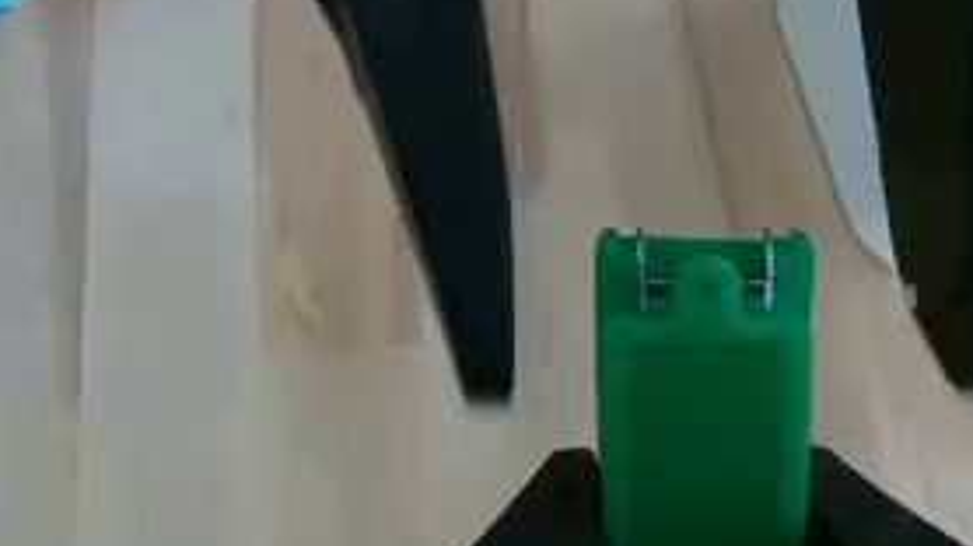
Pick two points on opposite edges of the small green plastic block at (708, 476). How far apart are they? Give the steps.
Physical size ≈ 1.6 cm
Edges: (603, 476), (806, 476)
Size in pixels = 806 - 603 = 203 px
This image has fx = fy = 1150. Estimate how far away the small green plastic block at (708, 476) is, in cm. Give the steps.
Depth = focal length * physical size / size in pixels = 1150 * 1.6 / 203 = 9.1 cm
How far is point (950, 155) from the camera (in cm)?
10.2
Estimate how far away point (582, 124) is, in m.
0.359
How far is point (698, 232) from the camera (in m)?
0.354
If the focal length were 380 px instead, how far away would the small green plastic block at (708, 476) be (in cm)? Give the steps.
Depth = focal length * physical size / size in pixels = 380 * 1.6 / 203 = 3.0 cm
